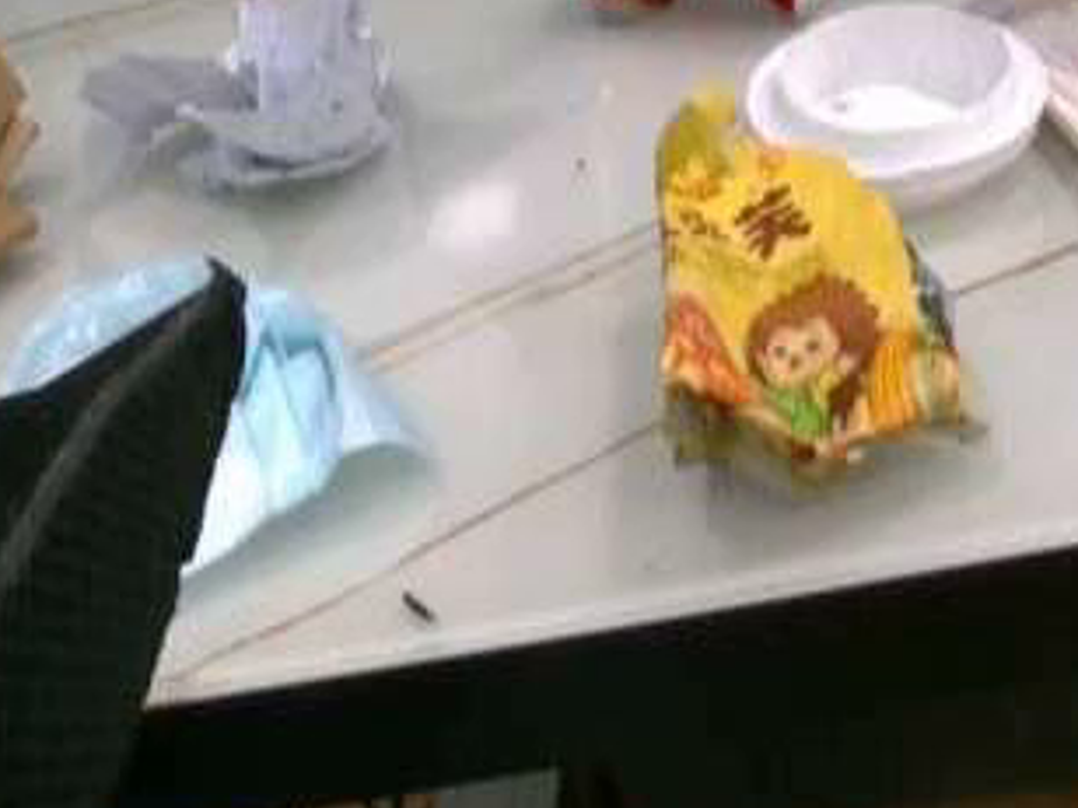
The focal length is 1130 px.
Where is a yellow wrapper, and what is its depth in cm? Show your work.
Location: (806, 323)
Opposite edges: (661, 282), (934, 276)
Apparent size = √((934 - 661)² + (282 - 276)²) = 273 px
Physical size ≈ 6.8 cm
Distance = focal length × physical size / apparent size = 1130 × 6.8 / 273 = 28.1 cm
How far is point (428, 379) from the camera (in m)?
0.326
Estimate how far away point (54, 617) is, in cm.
8.2
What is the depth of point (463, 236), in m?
0.382
